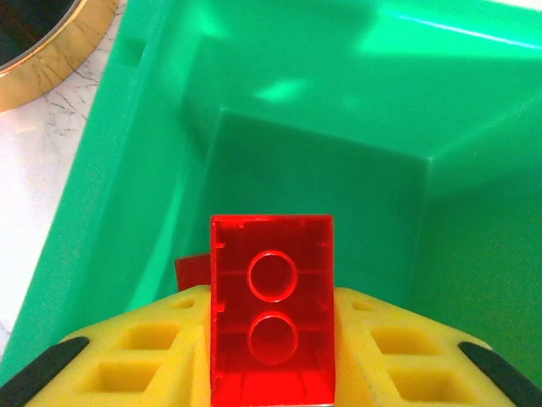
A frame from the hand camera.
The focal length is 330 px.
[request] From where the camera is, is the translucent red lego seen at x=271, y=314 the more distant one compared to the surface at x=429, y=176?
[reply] No
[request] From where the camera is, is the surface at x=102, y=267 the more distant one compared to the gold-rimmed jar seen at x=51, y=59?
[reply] No
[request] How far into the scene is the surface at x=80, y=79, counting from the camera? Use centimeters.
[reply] 15.6 cm
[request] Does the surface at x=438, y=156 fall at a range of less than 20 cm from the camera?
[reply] Yes
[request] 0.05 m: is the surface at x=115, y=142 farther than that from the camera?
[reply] Yes
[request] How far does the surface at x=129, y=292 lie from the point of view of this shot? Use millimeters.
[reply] 95 mm
